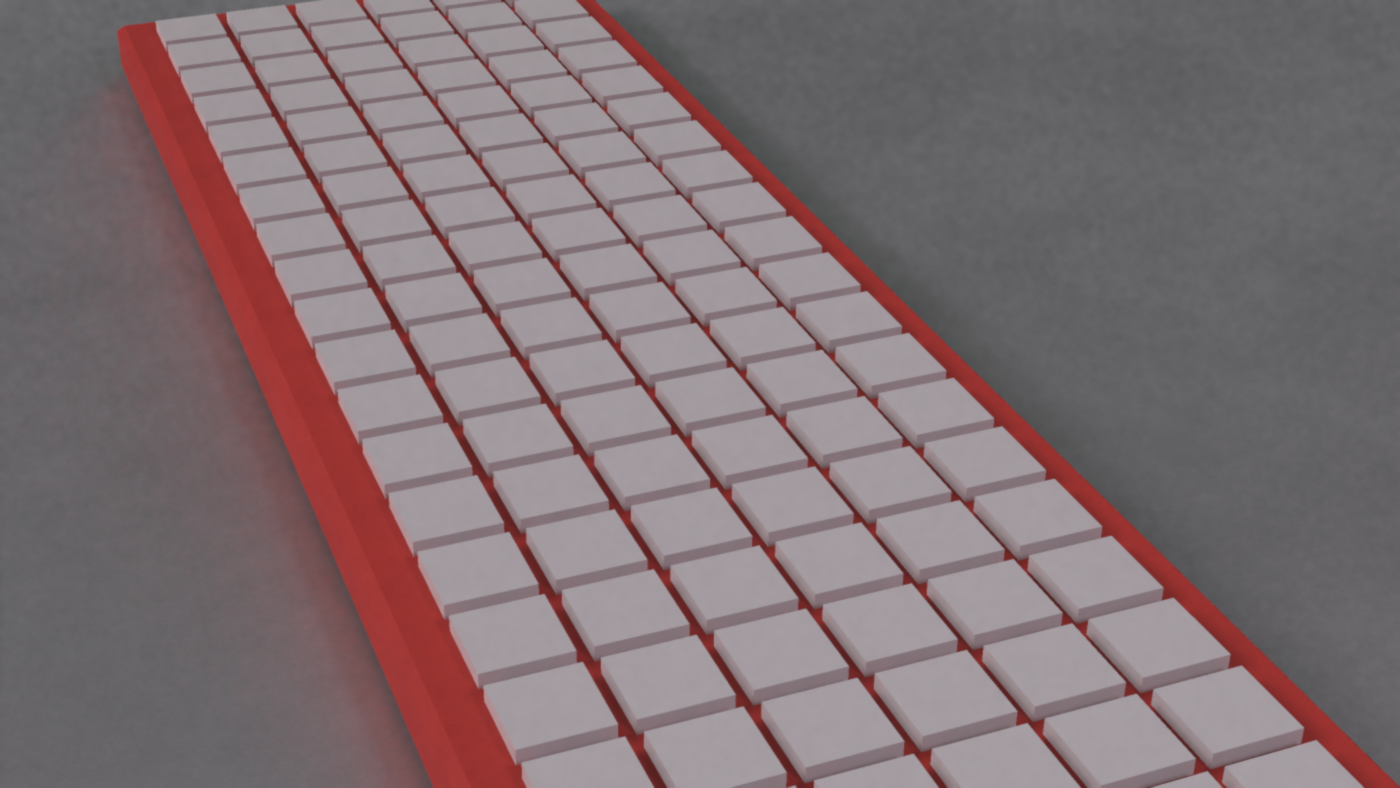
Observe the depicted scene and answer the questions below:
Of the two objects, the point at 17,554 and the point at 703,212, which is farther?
the point at 703,212

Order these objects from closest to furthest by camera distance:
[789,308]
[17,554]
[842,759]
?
[842,759]
[17,554]
[789,308]

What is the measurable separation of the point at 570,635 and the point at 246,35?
0.27m

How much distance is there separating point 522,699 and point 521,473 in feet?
0.21

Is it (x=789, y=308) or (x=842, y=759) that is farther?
(x=789, y=308)

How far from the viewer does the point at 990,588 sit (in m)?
0.34

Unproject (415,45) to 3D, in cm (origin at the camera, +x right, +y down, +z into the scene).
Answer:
(-7.5, -9.1, 54.4)

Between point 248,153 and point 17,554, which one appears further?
point 248,153

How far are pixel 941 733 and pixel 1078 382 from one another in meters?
0.14

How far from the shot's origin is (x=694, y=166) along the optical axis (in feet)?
1.57

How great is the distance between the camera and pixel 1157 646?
0.33 meters

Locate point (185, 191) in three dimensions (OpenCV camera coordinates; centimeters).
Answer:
(-12.0, -4.7, 48.2)

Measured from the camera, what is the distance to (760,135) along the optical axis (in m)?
0.54

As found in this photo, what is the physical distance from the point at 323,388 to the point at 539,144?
0.11 meters

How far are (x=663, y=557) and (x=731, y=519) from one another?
0.02 meters

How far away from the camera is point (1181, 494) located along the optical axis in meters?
0.39

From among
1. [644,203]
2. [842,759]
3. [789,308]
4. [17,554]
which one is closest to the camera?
[842,759]

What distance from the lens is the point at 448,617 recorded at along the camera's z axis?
33.5 cm

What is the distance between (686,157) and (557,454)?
13.0cm

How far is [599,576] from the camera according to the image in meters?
0.34

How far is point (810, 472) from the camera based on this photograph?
1.209ft

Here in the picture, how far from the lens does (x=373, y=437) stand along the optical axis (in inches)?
14.85

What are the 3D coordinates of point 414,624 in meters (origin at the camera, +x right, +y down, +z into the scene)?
(-0.046, 0.037, 0.334)
